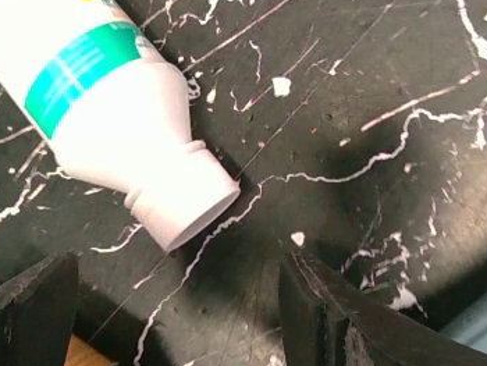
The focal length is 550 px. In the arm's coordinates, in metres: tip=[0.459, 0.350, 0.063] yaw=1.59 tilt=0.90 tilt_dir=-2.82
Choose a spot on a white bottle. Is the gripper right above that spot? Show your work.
White bottle: pixel (74, 61)
Where the gripper would land: (218, 244)
Offset right in the image ~ -0.026 m
Offset up in the image ~ 0.054 m
Image right, in the arm's axes = (cos(yaw), sin(yaw)) = (cos(1.59), sin(1.59)) = (-0.019, 1.000)
Image up, in the arm's axes = (-sin(yaw), cos(yaw)) = (-1.000, -0.019)
Move = offset right * image right + offset up * image up = -0.026 * (-0.019, 1.000) + 0.054 * (-1.000, -0.019) = (-0.054, -0.027) m
New position = tip + move = (0.459, 0.350) + (-0.054, -0.027) = (0.405, 0.323) m
Length of the move = sqrt((-0.054)**2 + (-0.027)**2) = 0.060 m
Lined up (within 0.02 m)? 0.060 >= 0.02, so no
